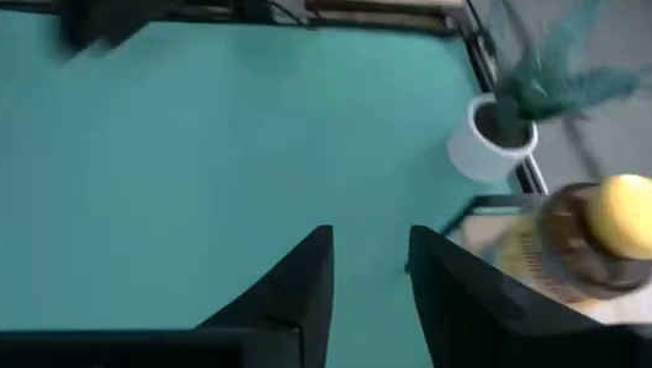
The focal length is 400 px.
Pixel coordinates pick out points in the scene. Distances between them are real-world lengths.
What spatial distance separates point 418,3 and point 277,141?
1.263 ft

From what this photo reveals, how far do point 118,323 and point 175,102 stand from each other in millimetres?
287

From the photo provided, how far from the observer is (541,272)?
0.23 m

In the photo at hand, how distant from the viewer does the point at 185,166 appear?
50.3cm

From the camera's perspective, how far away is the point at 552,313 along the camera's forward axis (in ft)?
0.20

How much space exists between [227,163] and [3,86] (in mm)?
308

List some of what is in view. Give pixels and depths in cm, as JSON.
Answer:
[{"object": "yellow cap", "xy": [602, 237], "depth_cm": 19.6}]

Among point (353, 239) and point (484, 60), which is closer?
point (353, 239)

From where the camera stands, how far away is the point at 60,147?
494mm

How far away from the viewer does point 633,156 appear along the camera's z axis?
1814 millimetres

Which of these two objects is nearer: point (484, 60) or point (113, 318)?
point (113, 318)

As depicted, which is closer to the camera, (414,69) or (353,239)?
(353,239)

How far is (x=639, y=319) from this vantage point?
0.31m

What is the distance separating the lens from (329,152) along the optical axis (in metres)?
0.54

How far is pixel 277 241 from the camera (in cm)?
47.0

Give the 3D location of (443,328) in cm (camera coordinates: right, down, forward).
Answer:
(2.4, 3.0, 8.2)

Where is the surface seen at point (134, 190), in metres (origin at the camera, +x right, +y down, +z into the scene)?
(-0.225, 0.008, 0.479)

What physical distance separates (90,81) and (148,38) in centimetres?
10.7
